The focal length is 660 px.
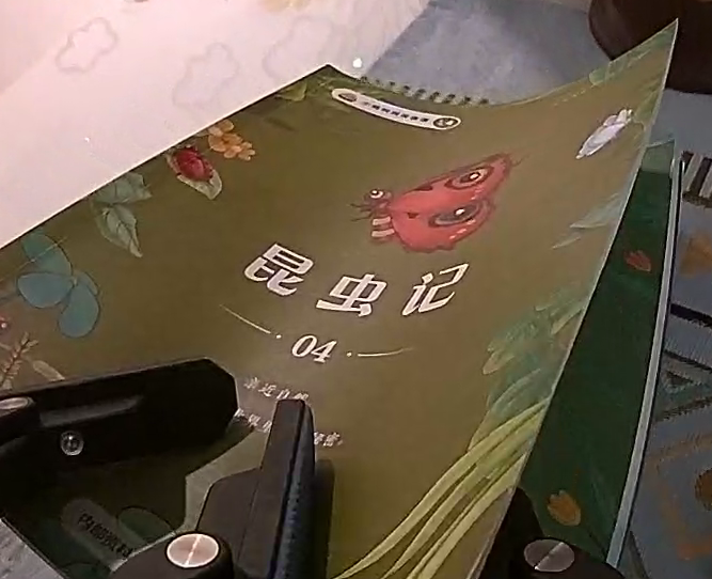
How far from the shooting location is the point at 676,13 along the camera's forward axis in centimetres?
31.0

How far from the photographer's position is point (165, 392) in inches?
5.18

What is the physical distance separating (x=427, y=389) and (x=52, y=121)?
48.3 centimetres

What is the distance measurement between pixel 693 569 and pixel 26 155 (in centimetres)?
52.3

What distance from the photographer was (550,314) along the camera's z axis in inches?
4.84

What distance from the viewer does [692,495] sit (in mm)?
201

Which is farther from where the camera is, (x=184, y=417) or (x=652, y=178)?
(x=652, y=178)

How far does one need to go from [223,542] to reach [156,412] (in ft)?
0.18

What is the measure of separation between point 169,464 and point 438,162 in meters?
0.13

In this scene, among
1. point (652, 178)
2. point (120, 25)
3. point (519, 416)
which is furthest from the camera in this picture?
point (120, 25)

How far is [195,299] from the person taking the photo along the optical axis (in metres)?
0.17

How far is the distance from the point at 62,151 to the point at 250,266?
1.165 ft

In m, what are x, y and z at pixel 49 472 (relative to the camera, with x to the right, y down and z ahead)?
(-0.057, 0.034, 0.108)

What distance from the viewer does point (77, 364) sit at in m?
0.15

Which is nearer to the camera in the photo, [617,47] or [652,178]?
[652,178]

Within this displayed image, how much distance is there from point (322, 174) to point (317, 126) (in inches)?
1.16

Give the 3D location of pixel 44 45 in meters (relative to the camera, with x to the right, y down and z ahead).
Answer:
(-0.681, -0.521, 1.232)

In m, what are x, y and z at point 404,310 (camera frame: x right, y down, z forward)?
(0.011, 0.005, 0.156)

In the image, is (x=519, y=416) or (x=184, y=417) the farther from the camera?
(x=184, y=417)

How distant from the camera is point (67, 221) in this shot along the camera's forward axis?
172 mm

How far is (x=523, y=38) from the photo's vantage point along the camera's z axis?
1.188 feet

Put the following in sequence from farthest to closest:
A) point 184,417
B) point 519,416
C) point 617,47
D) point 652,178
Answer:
point 617,47
point 652,178
point 184,417
point 519,416

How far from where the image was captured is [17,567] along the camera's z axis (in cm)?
26.5
